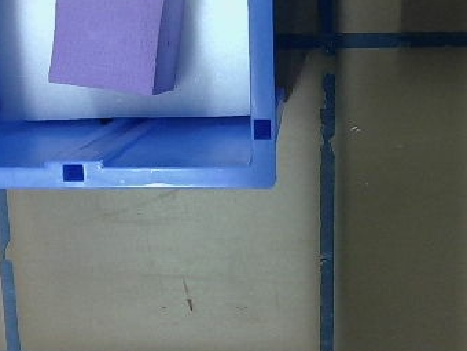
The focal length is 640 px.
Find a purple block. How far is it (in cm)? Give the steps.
Location: (118, 33)
Endpoints: (55, 29), (177, 45)
Span in the image = √((177 - 55)² + (45 - 29)²) = 123 px
Actual span ≈ 7.1 cm
Distance = focal length × actual span / span in the image = 640 × 7.1 / 123 = 36.9 cm
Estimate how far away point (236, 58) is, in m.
0.41
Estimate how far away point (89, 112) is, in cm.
41.7
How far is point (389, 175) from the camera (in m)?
0.45
